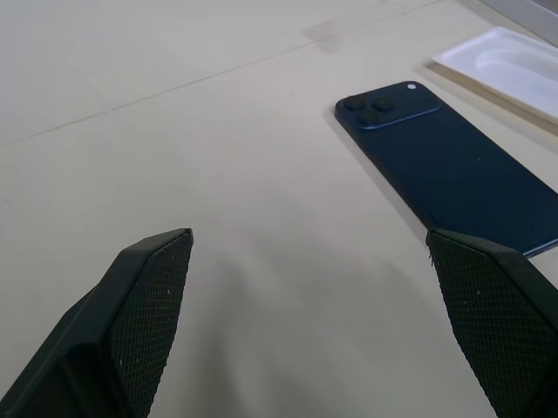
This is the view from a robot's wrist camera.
depth of the spot at x=489, y=325 ... 7 cm.
depth of the spot at x=500, y=22 ... 32 cm.
depth of the spot at x=470, y=249 ... 8 cm.
depth of the spot at x=517, y=31 ... 31 cm.
depth of the spot at x=544, y=326 ... 6 cm.
depth of the spot at x=508, y=99 ... 25 cm.
